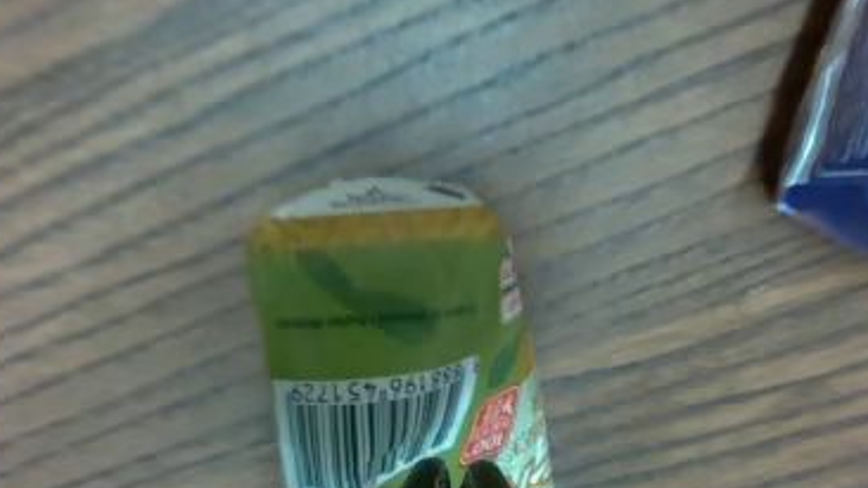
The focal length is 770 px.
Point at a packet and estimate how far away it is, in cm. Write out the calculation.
Location: (390, 299)
Edge pixels: (277, 408), (534, 367)
Size in pixels = √((534 - 277)² + (408 - 367)²) = 260 px
Real size ≈ 5.0 cm
Depth = focal length × real size / size in pixels = 770 × 5.0 / 260 = 14.8 cm
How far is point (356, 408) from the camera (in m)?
0.135
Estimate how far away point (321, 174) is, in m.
0.172
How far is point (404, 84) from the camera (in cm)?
17.2
